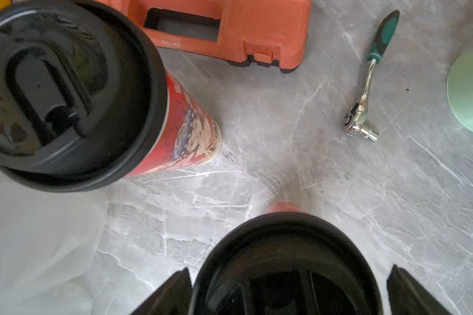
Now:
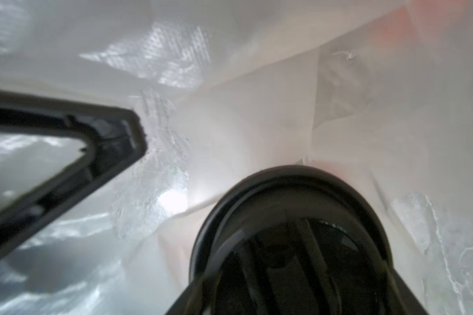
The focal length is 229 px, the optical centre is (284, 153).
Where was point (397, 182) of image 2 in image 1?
hidden
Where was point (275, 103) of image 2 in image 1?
[105, 265]
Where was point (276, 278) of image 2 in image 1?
moved
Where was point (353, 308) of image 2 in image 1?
moved
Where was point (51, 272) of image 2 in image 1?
out of view
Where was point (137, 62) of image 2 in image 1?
out of view
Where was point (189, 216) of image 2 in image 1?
out of view
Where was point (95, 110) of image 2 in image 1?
moved
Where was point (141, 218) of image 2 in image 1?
out of view
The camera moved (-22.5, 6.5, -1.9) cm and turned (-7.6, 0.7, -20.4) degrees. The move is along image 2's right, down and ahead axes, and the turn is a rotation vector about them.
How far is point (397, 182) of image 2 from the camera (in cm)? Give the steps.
Same point in image 1: hidden, so can't triangulate
Estimated depth ≈ 30.3 cm
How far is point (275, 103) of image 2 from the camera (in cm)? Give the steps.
Same point in image 1: (105, 265)
Lens distortion: small, but non-square pixels can throw off triangulation
Estimated depth ≈ 29.3 cm
